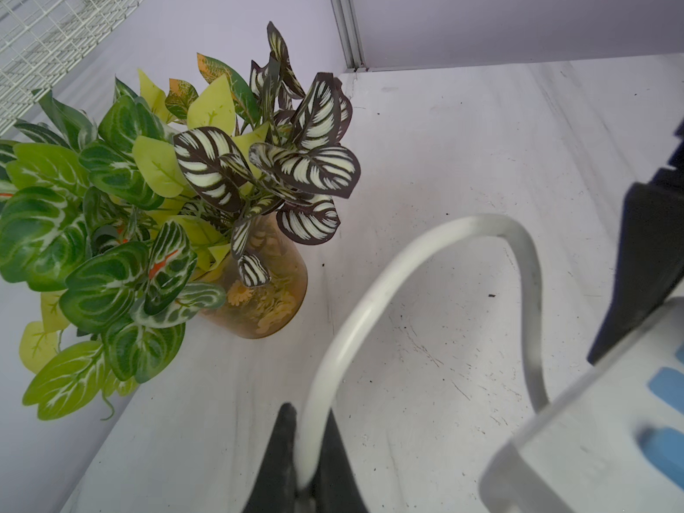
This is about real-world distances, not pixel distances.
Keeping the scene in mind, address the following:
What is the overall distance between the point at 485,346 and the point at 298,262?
9.02 inches

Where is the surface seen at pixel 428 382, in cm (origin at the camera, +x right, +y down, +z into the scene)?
(8.7, 12.2, 31.6)

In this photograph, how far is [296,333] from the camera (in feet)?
1.25

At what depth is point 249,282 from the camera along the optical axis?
192mm

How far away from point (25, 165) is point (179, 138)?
80mm

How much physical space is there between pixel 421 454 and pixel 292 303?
20.5 centimetres

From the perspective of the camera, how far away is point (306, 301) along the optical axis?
400 millimetres

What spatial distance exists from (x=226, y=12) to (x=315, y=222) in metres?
0.36

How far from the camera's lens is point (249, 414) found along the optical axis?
34.5 centimetres

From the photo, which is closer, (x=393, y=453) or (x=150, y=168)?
(x=150, y=168)

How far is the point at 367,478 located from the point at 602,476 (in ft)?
0.85

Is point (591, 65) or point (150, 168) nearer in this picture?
point (150, 168)

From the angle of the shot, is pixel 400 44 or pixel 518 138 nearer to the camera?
pixel 518 138

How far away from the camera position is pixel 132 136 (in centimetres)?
18.0

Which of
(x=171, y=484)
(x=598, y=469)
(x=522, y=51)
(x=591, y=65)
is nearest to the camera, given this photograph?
(x=598, y=469)

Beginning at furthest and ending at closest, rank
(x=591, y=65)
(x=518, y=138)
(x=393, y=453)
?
(x=591, y=65) > (x=518, y=138) > (x=393, y=453)

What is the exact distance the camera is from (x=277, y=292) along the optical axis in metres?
0.35

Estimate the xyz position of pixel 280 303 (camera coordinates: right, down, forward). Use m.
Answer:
(-0.078, 0.055, 0.359)

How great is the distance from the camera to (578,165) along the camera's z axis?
39.4 cm

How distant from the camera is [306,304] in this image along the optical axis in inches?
15.66

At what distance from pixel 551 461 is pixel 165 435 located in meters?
0.43

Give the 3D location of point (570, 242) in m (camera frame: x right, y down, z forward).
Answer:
(0.245, -0.014, 0.351)

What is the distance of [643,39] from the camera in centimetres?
48.6
